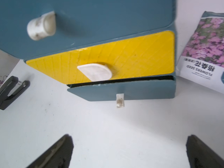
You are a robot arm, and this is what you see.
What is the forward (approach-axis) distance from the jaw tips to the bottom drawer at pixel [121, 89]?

3.9 inches from the fingertips.

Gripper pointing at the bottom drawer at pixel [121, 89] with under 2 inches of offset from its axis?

Yes.

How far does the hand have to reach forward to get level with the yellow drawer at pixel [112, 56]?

Around 2.3 inches forward.

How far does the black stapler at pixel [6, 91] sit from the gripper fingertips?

My estimate: 17.0 inches.

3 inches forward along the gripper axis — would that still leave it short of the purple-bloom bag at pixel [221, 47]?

Yes.

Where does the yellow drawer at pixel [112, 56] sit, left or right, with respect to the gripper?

My answer: left.

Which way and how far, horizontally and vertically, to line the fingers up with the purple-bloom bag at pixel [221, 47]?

The move is 6.9 inches to the right and 1.2 inches up.

